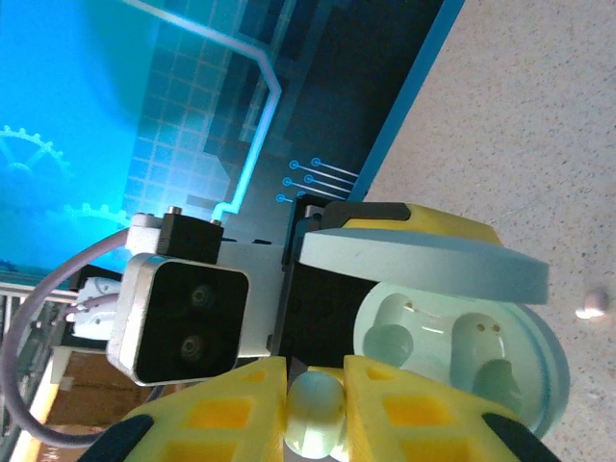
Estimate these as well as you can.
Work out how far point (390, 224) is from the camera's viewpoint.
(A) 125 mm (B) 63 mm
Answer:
A
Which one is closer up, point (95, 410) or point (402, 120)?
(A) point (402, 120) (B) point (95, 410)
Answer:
A
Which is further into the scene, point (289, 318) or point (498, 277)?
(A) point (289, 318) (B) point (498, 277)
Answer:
A
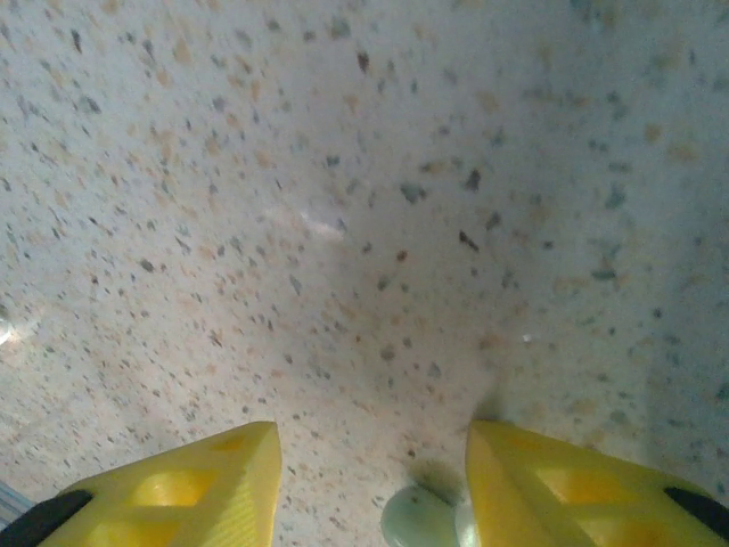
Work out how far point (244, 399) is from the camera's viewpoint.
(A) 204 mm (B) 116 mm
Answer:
B
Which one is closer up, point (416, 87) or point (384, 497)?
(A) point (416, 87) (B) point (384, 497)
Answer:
A
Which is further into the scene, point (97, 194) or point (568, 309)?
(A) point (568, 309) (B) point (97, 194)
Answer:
B
